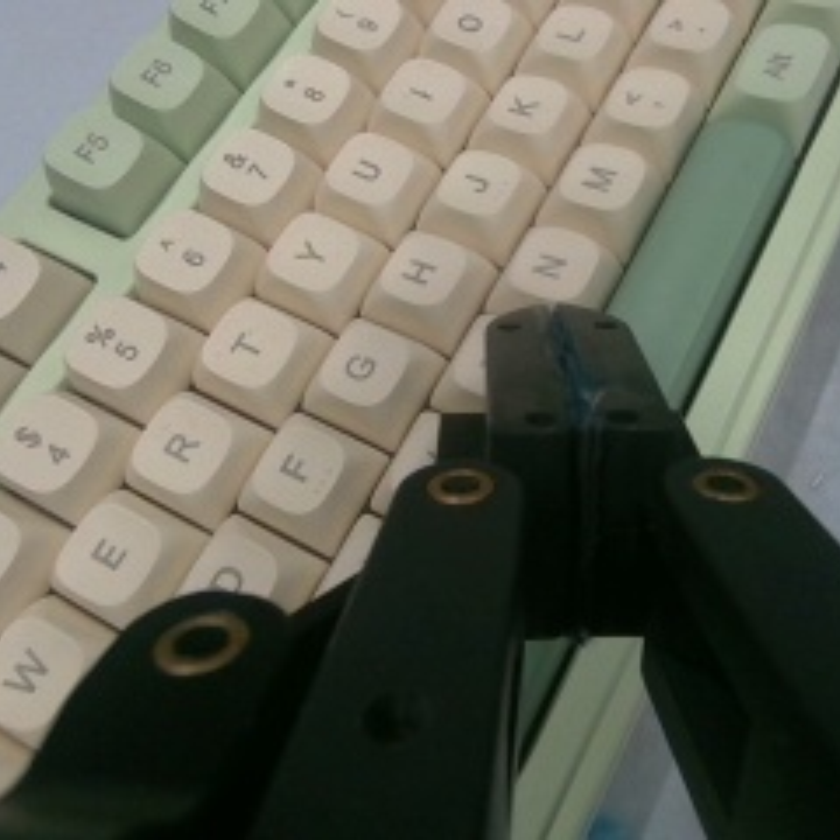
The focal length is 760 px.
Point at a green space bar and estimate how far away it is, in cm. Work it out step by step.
Location: (705, 236)
Opposite edges: (648, 230), (743, 275)
Span in pixels = sqrt((743 - 648)^2 + (275 - 230)^2) = 105 px
Actual span: about 1.7 cm
Depth = focal length * actual span / span in pixels = 760 * 1.7 / 105 = 12.3 cm
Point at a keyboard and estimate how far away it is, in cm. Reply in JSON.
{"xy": [355, 173], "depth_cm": 13.3}
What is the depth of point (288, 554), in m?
0.11
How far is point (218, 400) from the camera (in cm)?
12.3
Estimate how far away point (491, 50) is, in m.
0.14
